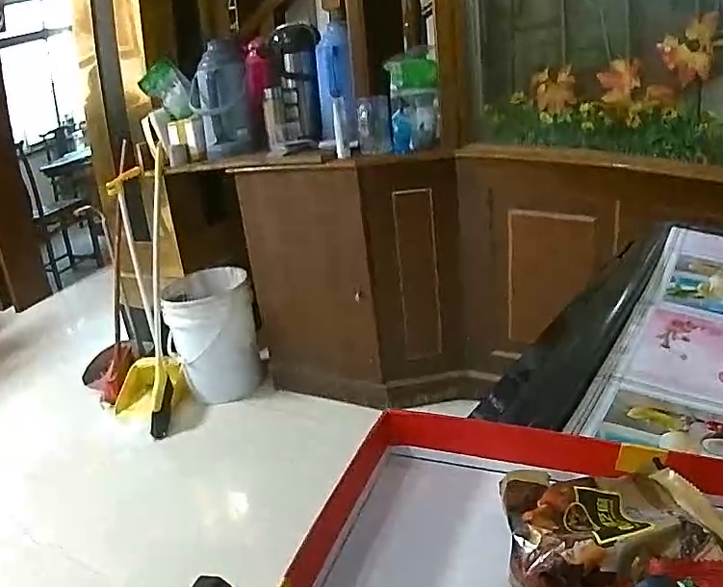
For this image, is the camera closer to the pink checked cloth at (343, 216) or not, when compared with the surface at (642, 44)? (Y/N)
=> Not in view
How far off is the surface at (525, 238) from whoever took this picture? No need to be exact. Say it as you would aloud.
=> One hundred forty-seven centimetres
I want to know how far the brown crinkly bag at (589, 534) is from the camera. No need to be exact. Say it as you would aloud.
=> Twenty centimetres
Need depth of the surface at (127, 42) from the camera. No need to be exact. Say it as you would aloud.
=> One hundred eighty centimetres
